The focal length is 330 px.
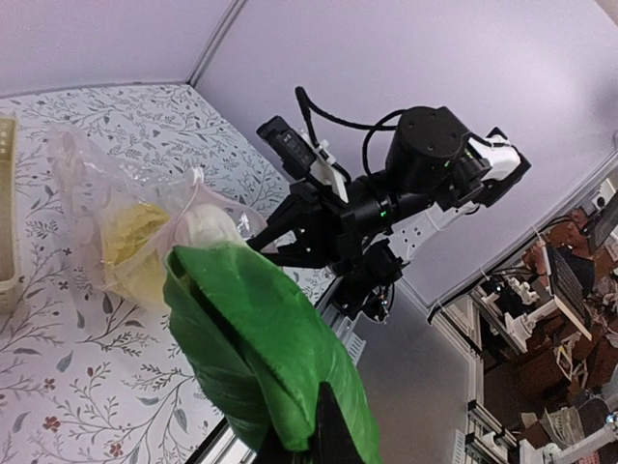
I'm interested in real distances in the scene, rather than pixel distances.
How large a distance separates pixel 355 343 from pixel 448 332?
434 millimetres

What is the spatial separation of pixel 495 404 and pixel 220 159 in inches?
116.53

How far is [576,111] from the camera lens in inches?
22.59

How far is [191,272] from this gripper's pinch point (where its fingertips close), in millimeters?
52

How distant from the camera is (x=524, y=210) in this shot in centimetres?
71.0

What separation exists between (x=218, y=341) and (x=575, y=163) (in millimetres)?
889

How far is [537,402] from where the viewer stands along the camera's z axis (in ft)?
9.090

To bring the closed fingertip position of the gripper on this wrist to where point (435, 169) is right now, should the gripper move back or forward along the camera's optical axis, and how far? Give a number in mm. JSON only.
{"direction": "forward", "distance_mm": 157}

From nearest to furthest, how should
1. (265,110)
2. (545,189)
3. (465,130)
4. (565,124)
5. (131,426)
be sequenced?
(465,130) → (131,426) → (565,124) → (545,189) → (265,110)

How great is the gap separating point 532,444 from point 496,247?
0.853 m

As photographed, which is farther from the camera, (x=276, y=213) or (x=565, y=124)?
(x=565, y=124)

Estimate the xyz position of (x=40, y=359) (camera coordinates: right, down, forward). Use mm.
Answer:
(-303, 150, 270)

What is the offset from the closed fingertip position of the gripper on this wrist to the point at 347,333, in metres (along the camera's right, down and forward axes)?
(0.081, 0.158, 0.531)

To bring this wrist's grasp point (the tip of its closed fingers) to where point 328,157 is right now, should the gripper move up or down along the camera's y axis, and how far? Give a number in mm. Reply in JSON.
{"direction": "up", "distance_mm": 110}

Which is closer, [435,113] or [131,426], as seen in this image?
[435,113]

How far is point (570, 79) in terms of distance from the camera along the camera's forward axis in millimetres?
556

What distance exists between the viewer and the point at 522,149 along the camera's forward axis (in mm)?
668

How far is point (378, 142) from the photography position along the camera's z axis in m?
0.805

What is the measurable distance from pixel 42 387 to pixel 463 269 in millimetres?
925

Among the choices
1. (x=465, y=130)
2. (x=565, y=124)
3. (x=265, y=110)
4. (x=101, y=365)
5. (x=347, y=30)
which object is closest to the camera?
(x=465, y=130)

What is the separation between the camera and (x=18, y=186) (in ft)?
1.214

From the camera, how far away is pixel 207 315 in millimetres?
88

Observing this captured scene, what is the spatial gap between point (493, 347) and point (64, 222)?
1.808 metres

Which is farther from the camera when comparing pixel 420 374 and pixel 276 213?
pixel 420 374

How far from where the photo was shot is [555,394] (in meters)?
2.671

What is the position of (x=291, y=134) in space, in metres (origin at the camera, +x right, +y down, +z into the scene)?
(-0.012, -0.076, 0.261)

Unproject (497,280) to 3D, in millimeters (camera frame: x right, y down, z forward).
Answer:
(770, 213, 1159)
